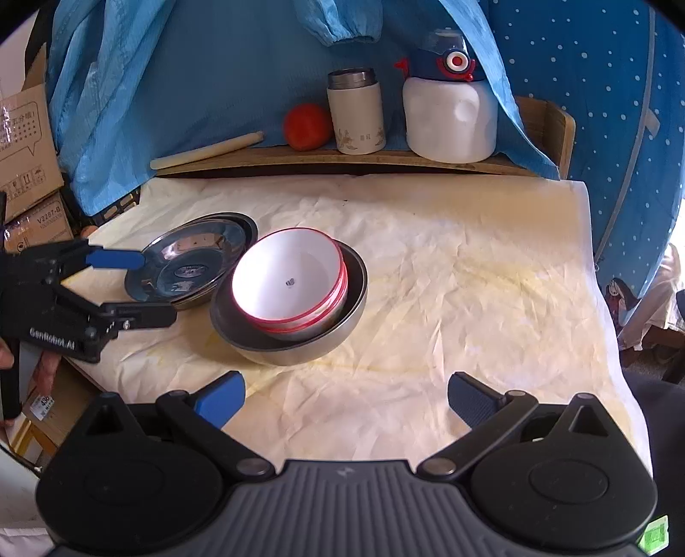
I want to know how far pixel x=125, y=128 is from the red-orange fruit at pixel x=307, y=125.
363 millimetres

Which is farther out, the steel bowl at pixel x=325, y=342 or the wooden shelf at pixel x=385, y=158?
the wooden shelf

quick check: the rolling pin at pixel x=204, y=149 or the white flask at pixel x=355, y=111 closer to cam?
the white flask

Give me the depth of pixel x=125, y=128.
418 millimetres

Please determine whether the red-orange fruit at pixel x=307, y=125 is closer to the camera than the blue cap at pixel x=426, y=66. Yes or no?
no

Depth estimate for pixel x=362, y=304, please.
228 millimetres

